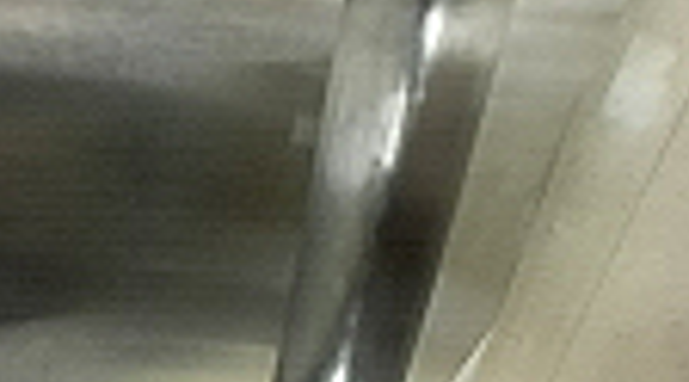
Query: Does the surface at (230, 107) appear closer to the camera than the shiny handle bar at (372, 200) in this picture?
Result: No
